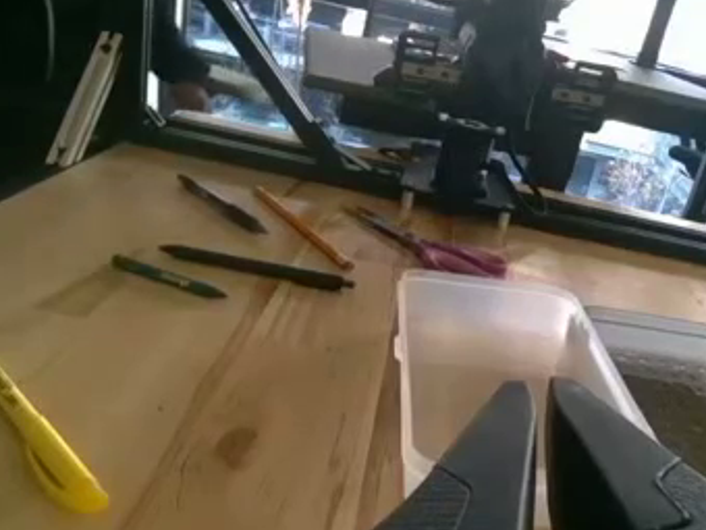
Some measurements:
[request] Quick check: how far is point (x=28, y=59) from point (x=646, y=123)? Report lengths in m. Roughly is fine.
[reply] about 0.82m
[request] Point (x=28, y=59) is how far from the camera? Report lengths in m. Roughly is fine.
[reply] about 0.79m
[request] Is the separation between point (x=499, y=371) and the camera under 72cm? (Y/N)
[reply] Y
